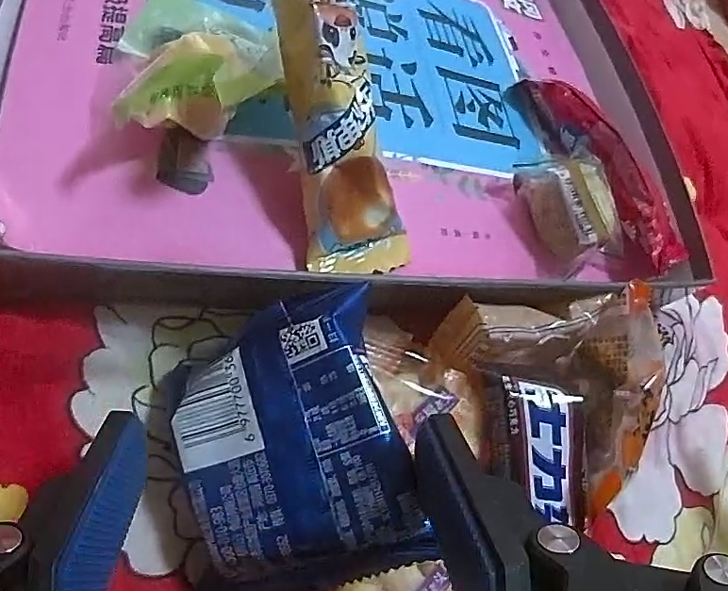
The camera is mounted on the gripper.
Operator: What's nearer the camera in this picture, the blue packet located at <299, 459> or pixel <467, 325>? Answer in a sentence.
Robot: That would be the blue packet located at <299, 459>.
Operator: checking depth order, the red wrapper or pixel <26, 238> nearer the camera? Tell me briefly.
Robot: Should be pixel <26, 238>.
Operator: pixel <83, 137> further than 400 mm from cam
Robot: No
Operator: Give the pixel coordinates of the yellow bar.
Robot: <327, 91>
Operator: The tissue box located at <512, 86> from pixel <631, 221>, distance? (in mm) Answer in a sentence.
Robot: I'd need a view that shows the tissue box, and this one doesn't.
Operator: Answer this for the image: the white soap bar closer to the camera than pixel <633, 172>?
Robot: This image doesn't seem to have a white soap bar in it.
